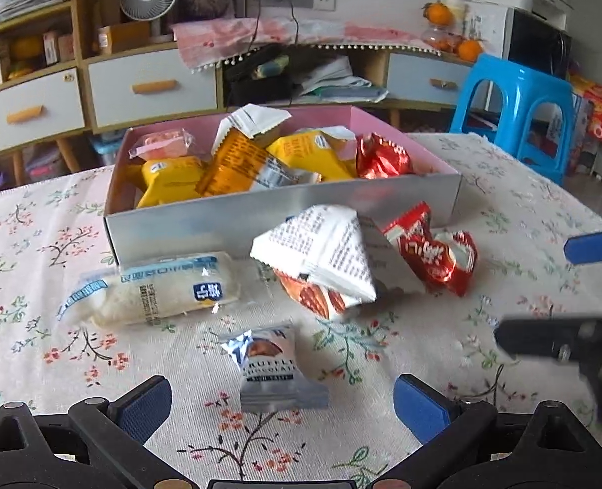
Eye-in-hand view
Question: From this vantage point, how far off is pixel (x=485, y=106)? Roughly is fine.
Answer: That's 132 cm.

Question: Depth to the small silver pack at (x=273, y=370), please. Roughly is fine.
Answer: Roughly 15 cm.

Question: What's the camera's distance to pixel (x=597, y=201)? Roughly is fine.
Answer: 133 cm from the camera.

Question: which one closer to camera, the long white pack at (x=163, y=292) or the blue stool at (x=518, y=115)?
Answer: The long white pack is closer to the camera.

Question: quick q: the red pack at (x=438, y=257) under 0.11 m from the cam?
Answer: no

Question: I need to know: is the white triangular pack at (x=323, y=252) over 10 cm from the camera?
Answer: yes

